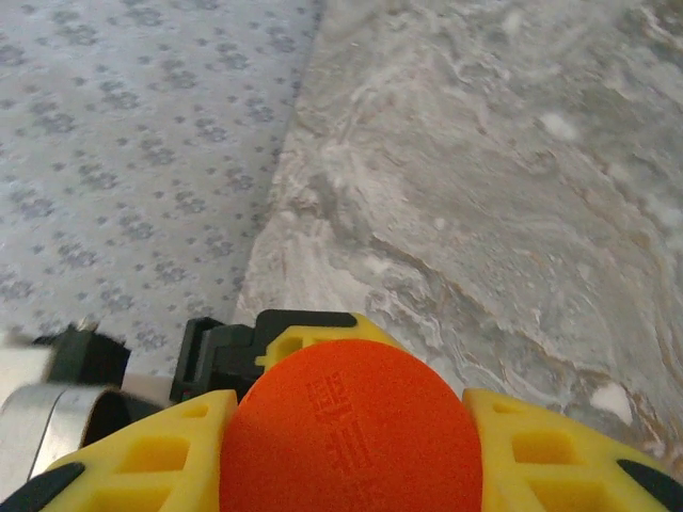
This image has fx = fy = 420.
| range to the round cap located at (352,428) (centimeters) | 8 |
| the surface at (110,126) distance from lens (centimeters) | 57 |
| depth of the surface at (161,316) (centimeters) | 67 |
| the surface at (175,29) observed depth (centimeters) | 58 |
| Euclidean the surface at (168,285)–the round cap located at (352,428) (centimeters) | 66 |
